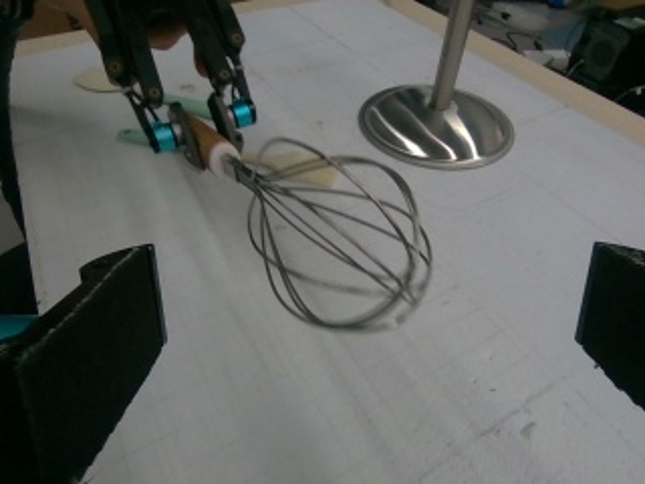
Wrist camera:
How distant is the surface at <575, 47> from the surface at <323, 230> (centimeters)? Just the number. -> 156
From this vantage point, how far off is the surface at <323, 230> (centimeters)? Just the number. -> 32
If I'm looking through this camera, how far away is the surface at <351, 353> (centimeters)? Just the number. -> 25
how much farther is the surface at <97, 71> compared to the surface at <484, 144>
Use centimeters. Just the number. -> 10
How far is the surface at <567, 243> from where the picture was taken (centimeters)? Just the number. -> 32
Depth reading at the surface at <575, 47> (centimeters)? Just the number. -> 146
How far does the camera sit from the surface at <627, 418> (centimeters)? Just the number. -> 23
